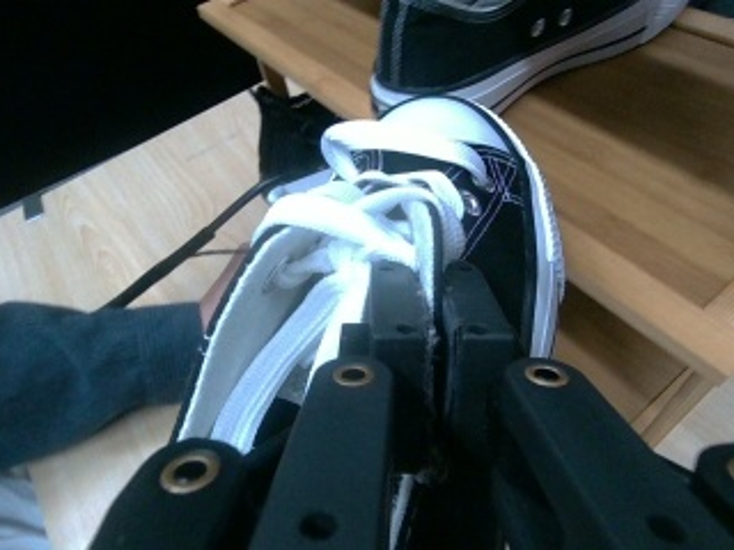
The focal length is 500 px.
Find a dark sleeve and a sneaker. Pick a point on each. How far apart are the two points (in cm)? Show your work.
Dark sleeve: at (12, 379), depth ≈ 33.1 cm
Sneaker: at (464, 49), depth ≈ 24.5 cm
Difference in the image plane ≈ 33.9 cm
Depth difference = 33.1 − 24.5 = 8.6 cm
Distance = √(difference in the image plane² + depth difference²) = √(33.9² + 8.6²) = 35.0 cm
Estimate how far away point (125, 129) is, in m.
1.025
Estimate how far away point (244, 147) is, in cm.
61.5
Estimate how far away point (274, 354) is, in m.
0.126
